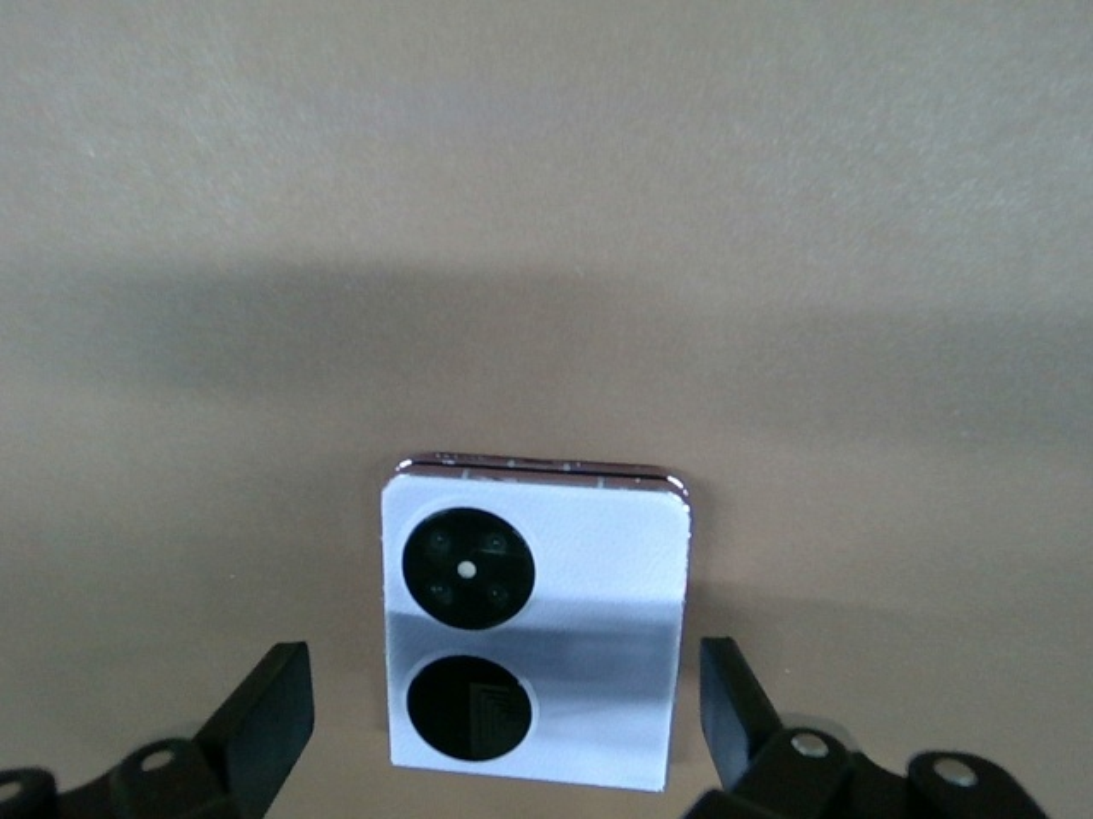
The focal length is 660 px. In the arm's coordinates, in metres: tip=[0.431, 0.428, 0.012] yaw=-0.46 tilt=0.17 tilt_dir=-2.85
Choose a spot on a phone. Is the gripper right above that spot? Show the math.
Phone: at (537, 572)
Spot straight below the gripper: (507, 652)
Error right in the image ≈ 0.009 m
Error up in the image ≈ 0.025 m
Image right, in the arm's axes = (cos(yaw), sin(yaw)) = (cos(-0.46), sin(-0.46)) = (0.896, -0.444)
Image up, in the arm's axes = (-sin(yaw), cos(yaw)) = (0.444, 0.896)
Move = error right × image right + error up × image up = 0.009 × (0.896, -0.444) + 0.025 × (0.444, 0.896) = (0.019, 0.018) m
New position = tip + move = (0.431, 0.428) + (0.019, 0.018) = (0.450, 0.446) m
Distance to move = √(0.019² + 0.018²) = 0.026 m
Lined up (within 0.02 m)? 0.026 ≥ 0.02, so no
